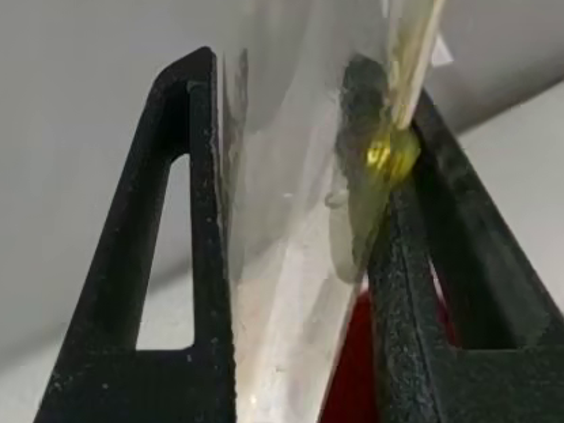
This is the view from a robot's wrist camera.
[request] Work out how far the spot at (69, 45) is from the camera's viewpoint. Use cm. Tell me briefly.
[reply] 35 centimeters, roughly.
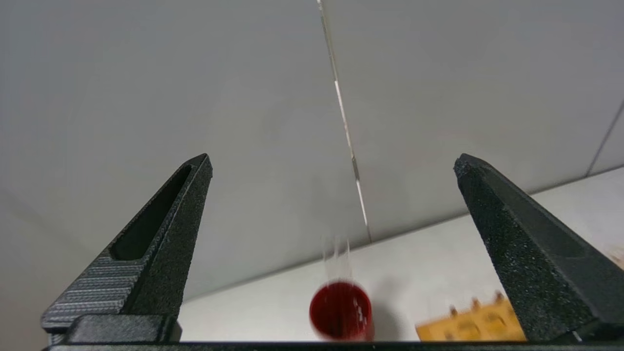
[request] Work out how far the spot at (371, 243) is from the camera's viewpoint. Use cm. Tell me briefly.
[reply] 57 centimeters, roughly.
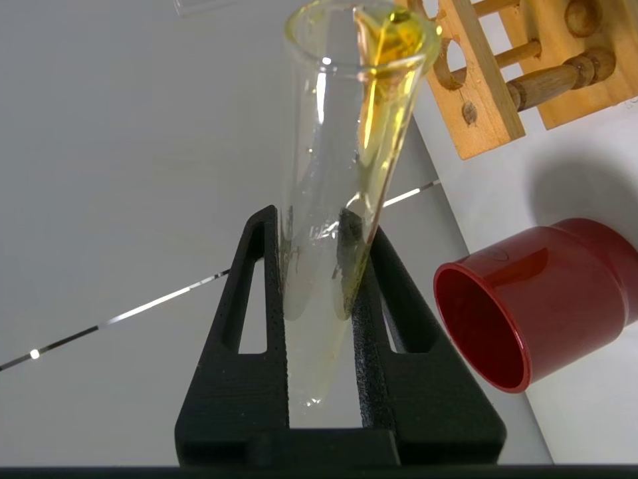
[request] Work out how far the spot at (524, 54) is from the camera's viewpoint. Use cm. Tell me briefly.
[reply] 24 centimeters, roughly.
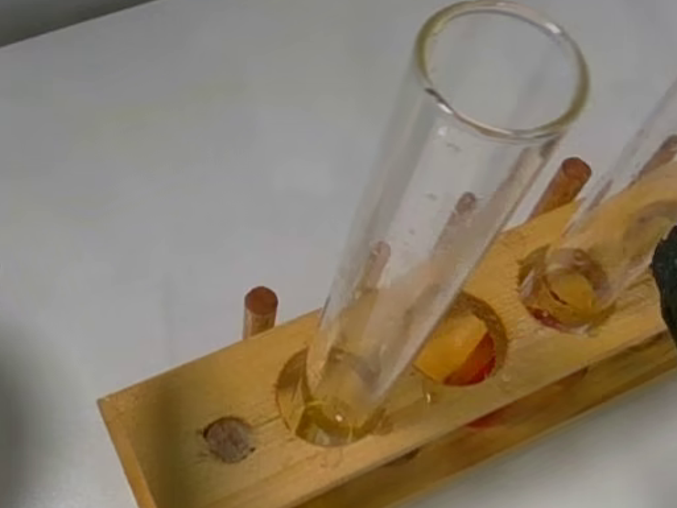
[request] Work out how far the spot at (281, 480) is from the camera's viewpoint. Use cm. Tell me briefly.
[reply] 17 centimeters, roughly.
